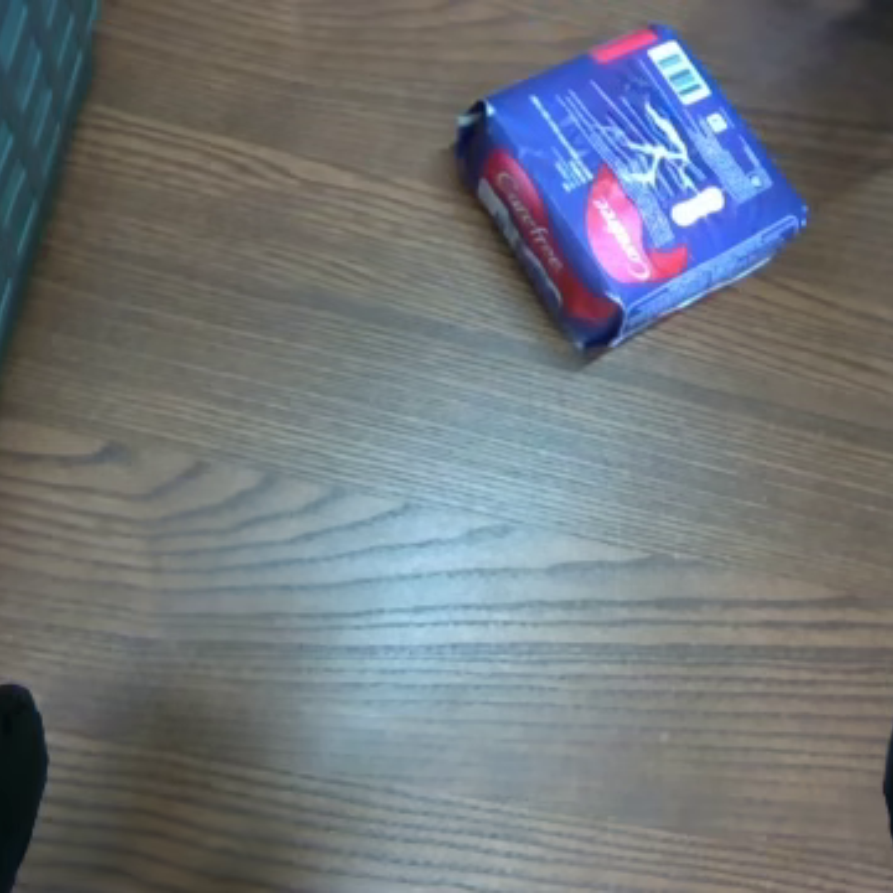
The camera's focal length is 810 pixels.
### Estimate the distance from the fingertips to the barcode.
~37.9 centimeters.

